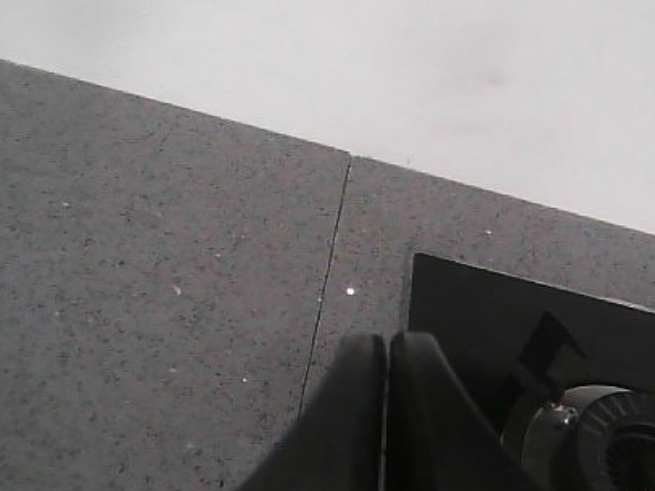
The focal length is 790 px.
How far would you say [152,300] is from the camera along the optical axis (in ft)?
1.64

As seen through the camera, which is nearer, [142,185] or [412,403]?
[412,403]

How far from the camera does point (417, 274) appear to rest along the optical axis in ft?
1.82

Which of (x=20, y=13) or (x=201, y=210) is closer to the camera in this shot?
(x=201, y=210)

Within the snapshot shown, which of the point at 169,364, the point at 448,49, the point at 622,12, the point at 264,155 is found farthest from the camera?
the point at 264,155

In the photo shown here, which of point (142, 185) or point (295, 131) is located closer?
point (142, 185)

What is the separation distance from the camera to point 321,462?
0.08 m

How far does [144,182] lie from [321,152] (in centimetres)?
14.4

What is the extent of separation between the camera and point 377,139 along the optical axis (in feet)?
2.08

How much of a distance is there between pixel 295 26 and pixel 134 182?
0.527 ft

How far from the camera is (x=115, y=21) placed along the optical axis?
0.60m

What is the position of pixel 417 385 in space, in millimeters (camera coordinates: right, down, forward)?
(11, 17, 98)

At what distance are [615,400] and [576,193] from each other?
0.22 metres

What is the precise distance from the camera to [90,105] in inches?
24.35

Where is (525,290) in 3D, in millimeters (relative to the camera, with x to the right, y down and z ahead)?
(143, 33, 568)

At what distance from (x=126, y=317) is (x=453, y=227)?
252 millimetres

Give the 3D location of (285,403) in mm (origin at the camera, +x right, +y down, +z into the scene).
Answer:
(-23, 90, 465)

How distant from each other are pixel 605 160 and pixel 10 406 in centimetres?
44.9

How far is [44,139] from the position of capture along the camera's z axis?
0.58 m

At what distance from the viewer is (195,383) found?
46.2 cm

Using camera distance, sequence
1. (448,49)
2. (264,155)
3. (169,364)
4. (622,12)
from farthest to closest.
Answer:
(264,155) → (448,49) → (622,12) → (169,364)

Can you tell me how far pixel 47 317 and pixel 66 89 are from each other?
22.6cm

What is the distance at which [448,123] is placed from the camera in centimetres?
61.3
